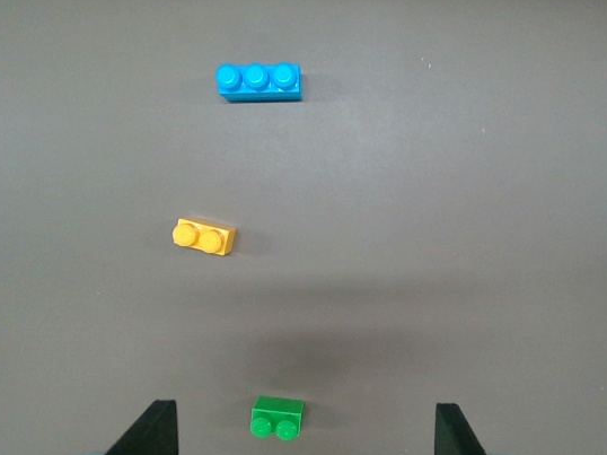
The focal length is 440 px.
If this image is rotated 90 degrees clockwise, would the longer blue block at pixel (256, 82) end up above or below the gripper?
Above.
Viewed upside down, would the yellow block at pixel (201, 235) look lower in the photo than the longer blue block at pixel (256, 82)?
No.
